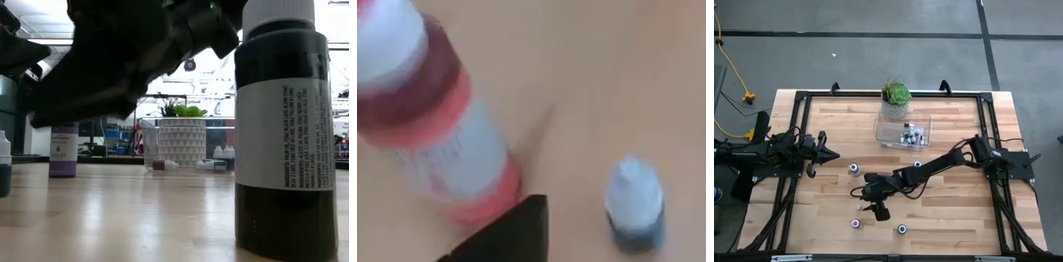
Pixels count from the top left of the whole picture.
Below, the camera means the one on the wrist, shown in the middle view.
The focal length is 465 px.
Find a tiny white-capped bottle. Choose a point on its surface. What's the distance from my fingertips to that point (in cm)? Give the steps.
Where the fingertips would meet: at (641, 211), depth ≈ 10.9 cm
Tiny white-capped bottle: at (633, 206), depth ≈ 13.3 cm
Forward = object depth − fingertip depth = 13.3 − 10.9 = 2.4 cm
Right of the fingertips ≈ 0.0 cm
Down from the fingertips ≈ 0.3 cm
Total distance = √(forward² + right² + down²) = √(2.4² + 0.0² + 0.3²) = 2.4 cm
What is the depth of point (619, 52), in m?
0.212
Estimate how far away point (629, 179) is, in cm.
12.6
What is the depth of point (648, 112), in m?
0.193
